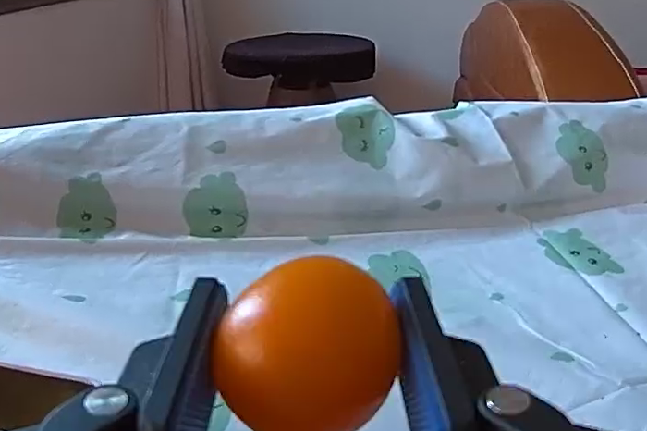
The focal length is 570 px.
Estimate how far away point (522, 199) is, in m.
0.390
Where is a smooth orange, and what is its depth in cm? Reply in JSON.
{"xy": [305, 350], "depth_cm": 9.3}
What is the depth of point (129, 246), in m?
0.351
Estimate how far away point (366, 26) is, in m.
2.452
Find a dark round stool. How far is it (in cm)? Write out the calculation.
Position in the image: (305, 63)
Edge pixels: (228, 73), (374, 64)
Apparent size = √((374 − 228)² + (73 − 64)²) = 146 px
Real size ≈ 54.1 cm
Depth = focal length × real size / apparent size = 570 × 54.1 / 146 = 211.2 cm
